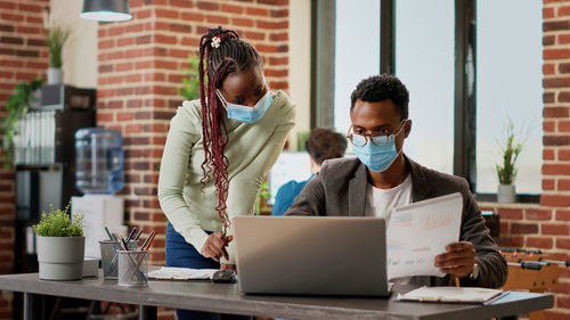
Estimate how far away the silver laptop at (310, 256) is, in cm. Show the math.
Edge pixels: (234, 255), (386, 258)
Actual span ≈ 33.9 cm
Span in pixels = √((386 − 234)² + (258 − 255)²) = 152 px
Focal length ≈ 860 px
Distance from the camera = focal length × actual span ÷ span in pixels = 860 × 33.9 ÷ 152 = 191.8 cm
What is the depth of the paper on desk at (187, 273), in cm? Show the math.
Edge pixels: (148, 272), (213, 274)
Actual span ≈ 18.4 cm
Span in pixels = √((213 − 148)² + (274 − 272)²) = 65 px
Distance from the camera = focal length × actual span ÷ span in pixels = 860 × 18.4 ÷ 65 = 243.4 cm
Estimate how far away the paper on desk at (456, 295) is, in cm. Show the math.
Edge pixels: (398, 295), (499, 295)
Actual span ≈ 22.7 cm
Span in pixels = 499 − 398 = 101 px
Distance from the camera = focal length × actual span ÷ span in pixels = 860 × 22.7 ÷ 101 = 193.3 cm
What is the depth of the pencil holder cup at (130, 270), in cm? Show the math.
Edge pixels: (132, 250), (132, 286)
Actual span ≈ 9.3 cm
Span in pixels = 286 − 250 = 36 px
Distance from the camera = focal length × actual span ÷ span in pixels = 860 × 9.3 ÷ 36 = 222.2 cm
